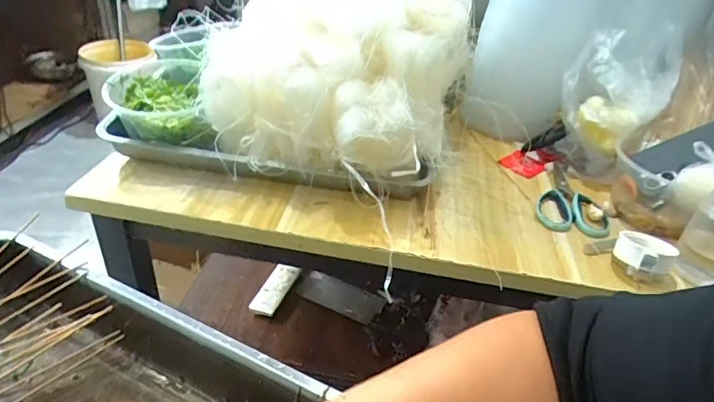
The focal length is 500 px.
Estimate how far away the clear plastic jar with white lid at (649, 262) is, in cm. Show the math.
Edge pixels: (612, 250), (672, 269)
Real size ≈ 7.8 cm
Size in pixels = √((672 − 612)² + (269 − 250)²) = 63 px
Depth = focal length × real size / size in pixels = 500 × 7.8 / 63 = 61.9 cm
